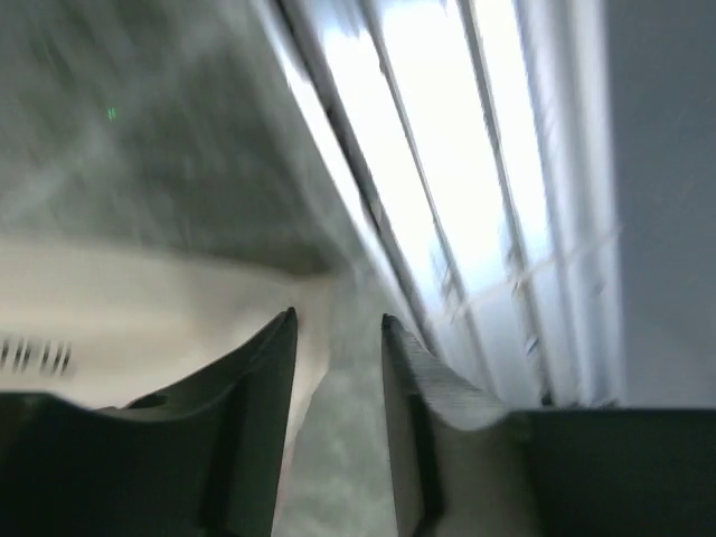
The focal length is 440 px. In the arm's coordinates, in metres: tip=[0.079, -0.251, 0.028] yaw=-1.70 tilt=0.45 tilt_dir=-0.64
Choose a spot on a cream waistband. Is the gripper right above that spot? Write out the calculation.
Cream waistband: pixel (134, 303)
Spot straight below the gripper: (328, 290)
Gap right in the picture ≈ -0.068 m
Gap up in the picture ≈ 0.005 m, after correcting for the viewing angle (in raw pixels, the point is below the landing spot)
Picture right, in the arm's axes = (cos(yaw), sin(yaw)) = (cos(-1.70), sin(-1.70)) = (-0.129, -0.992)
Picture up, in the arm's axes = (-sin(yaw), cos(yaw)) = (0.992, -0.129)
Move = gap right × picture right + gap up × picture up = -0.068 × (-0.129, -0.992) + 0.005 × (0.992, -0.129) = (0.014, 0.067) m
Goal = tip + move = (0.079, -0.251) + (0.014, 0.067) = (0.093, -0.184) m
Length of the move = √(0.014² + 0.067²) = 0.068 m
Lined up (within 0.02 m)? 0.068 ≥ 0.02, so no
